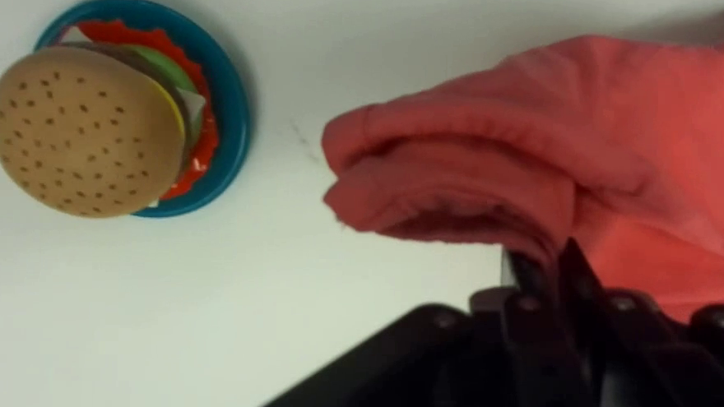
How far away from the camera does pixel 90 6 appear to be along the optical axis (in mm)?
270

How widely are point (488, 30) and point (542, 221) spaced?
0.456 ft

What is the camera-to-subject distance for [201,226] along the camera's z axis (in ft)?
1.022

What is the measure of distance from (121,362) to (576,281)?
0.914 feet

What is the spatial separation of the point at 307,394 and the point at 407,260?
20.5cm

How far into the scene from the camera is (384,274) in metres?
0.307

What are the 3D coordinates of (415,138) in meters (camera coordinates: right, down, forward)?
(0.015, -0.018, 0.166)

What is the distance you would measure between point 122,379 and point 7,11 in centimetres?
19.2

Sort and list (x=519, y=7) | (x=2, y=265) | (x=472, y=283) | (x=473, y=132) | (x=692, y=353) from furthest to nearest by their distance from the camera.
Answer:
(x=2, y=265) → (x=472, y=283) → (x=519, y=7) → (x=473, y=132) → (x=692, y=353)

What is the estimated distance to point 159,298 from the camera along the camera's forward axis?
0.326 m

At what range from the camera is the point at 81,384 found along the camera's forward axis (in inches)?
13.66

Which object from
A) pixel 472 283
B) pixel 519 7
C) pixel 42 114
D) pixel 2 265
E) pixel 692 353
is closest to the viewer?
pixel 692 353

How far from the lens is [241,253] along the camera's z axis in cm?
31.3

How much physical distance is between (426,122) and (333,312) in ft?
0.582

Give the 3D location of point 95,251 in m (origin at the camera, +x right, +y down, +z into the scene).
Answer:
(-0.134, 0.024, 0.322)

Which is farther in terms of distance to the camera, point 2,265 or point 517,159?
point 2,265

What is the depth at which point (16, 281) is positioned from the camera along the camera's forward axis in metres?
0.332

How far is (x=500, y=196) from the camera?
0.514ft

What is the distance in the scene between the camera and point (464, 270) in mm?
301

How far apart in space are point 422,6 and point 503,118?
13.1 centimetres

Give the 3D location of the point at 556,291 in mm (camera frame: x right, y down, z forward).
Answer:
(47, 21, 142)

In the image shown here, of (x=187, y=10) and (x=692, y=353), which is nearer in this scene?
(x=692, y=353)

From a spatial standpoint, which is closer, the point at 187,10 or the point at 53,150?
the point at 53,150
